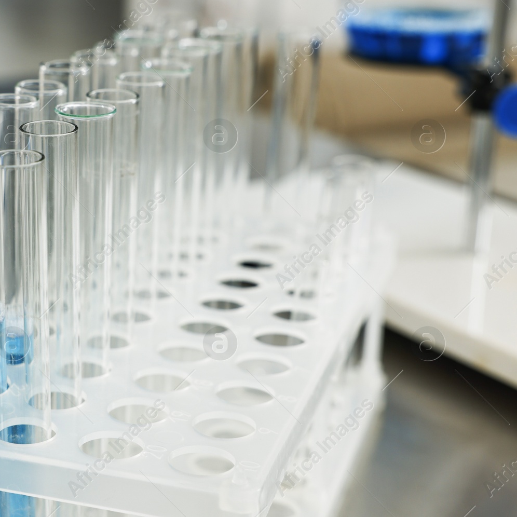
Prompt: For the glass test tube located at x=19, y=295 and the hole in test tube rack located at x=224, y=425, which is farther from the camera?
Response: hole in test tube rack

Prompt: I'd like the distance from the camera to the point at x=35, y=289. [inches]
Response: 13.3

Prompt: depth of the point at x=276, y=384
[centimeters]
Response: 37.6

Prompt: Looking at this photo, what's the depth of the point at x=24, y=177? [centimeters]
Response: 32.7

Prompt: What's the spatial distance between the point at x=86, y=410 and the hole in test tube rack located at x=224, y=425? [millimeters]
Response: 85

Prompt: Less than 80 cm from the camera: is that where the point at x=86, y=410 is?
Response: yep

